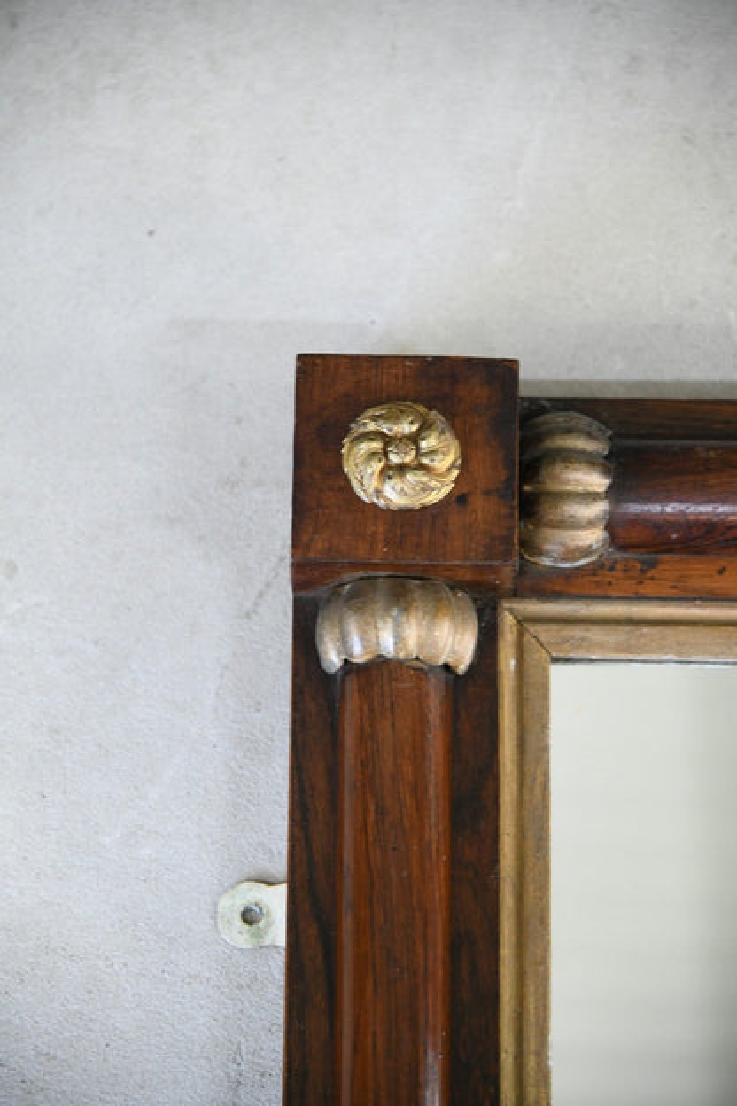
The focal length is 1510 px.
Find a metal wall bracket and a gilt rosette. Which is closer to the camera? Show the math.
Metal wall bracket: at (254, 915), depth ≈ 58.6 cm
Gilt rosette: at (401, 456), depth ≈ 51.1 cm
Compare the depths: 51.1 < 58.6
Closer: gilt rosette
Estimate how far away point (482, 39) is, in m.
0.665
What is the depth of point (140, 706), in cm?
60.5
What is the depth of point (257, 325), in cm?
63.6
